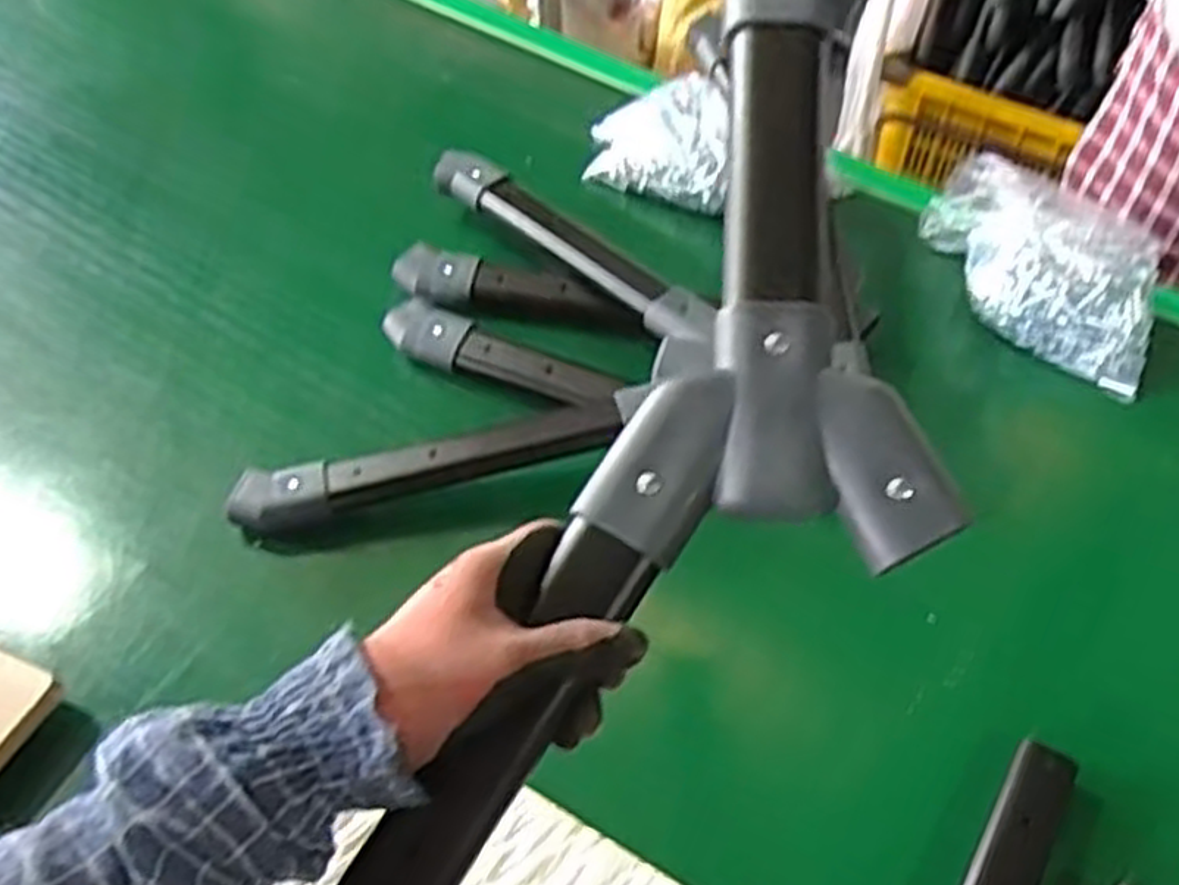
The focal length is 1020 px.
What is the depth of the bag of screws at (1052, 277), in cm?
100.4
